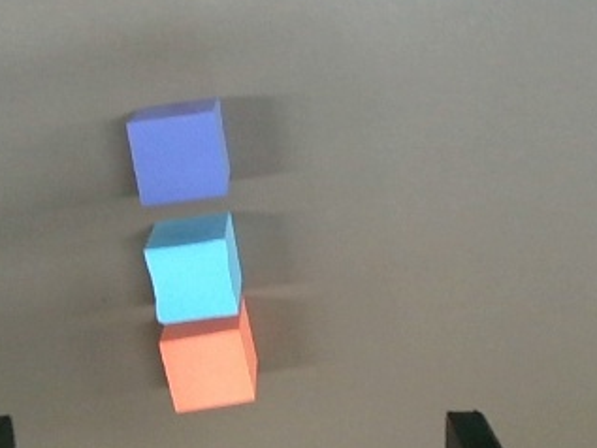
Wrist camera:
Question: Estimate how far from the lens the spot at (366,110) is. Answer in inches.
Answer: about 21.9 in

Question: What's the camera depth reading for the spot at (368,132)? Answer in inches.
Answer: about 22.1 in

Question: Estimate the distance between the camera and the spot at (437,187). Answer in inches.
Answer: about 22.8 in

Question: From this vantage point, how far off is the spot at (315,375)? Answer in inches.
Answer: about 25.1 in

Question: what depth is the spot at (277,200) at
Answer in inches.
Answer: about 22.8 in

